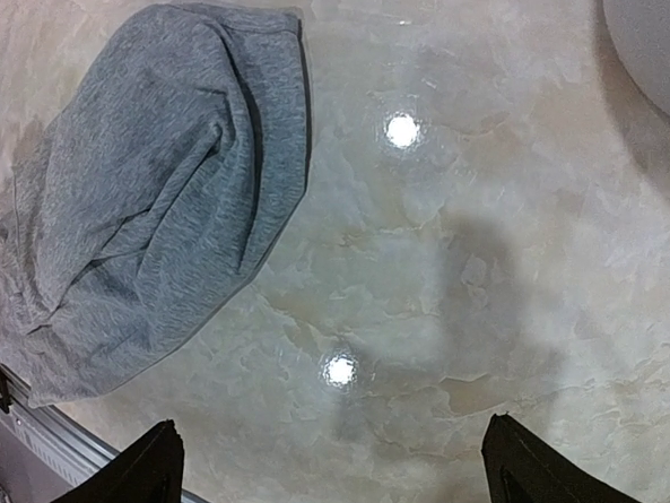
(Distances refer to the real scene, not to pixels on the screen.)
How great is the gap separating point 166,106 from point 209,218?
79 mm

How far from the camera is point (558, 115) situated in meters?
0.18

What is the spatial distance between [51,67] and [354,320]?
1.173 feet

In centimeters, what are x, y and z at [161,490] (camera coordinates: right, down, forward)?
(-4.4, 6.1, 7.9)

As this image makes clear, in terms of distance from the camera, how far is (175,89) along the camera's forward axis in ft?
0.70

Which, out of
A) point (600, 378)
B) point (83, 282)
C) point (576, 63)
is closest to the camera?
point (576, 63)

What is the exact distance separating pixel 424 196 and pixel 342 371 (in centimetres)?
11.9

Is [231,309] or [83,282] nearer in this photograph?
[231,309]

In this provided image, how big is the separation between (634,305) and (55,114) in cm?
47.3

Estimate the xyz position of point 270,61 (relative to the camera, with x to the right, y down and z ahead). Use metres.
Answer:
(-0.040, -0.117, 0.217)

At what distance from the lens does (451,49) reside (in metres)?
0.19

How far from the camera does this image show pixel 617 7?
0.497 feet

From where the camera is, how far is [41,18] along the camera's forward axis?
0.27m

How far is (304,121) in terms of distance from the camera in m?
0.21

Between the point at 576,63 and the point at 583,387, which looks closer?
the point at 576,63

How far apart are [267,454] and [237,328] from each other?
10.5cm

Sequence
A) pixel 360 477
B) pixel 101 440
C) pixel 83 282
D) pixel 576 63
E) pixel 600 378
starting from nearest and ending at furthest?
pixel 576 63 → pixel 600 378 → pixel 360 477 → pixel 83 282 → pixel 101 440

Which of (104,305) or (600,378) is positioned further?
(104,305)

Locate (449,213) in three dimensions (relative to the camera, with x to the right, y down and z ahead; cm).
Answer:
(6.3, -2.1, 20.6)

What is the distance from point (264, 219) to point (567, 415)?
9.12 inches

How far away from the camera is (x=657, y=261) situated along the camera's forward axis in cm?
17.6

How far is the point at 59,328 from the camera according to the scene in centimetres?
31.0

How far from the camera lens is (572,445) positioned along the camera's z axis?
20.5 centimetres
